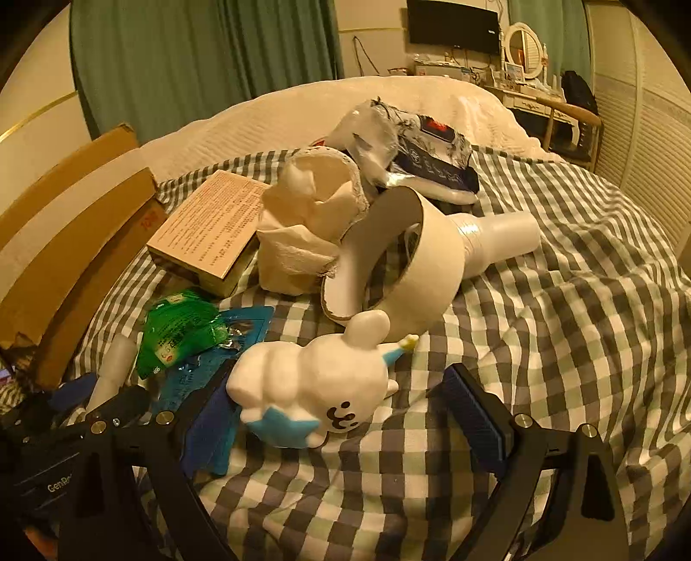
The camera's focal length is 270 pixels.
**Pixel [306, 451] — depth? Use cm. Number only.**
10

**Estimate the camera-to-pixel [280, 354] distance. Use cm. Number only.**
10

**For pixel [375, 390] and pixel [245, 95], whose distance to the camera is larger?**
pixel [245, 95]

